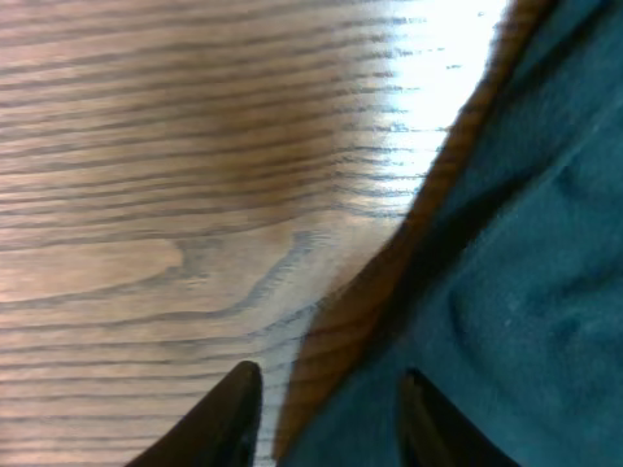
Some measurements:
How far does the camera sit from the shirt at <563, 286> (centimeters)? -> ~11.7 cm.
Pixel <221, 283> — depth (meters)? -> ~0.130 m.
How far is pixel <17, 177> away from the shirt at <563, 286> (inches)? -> ~6.4 in.
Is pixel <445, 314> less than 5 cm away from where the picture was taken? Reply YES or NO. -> NO.
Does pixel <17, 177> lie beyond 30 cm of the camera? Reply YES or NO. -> NO.
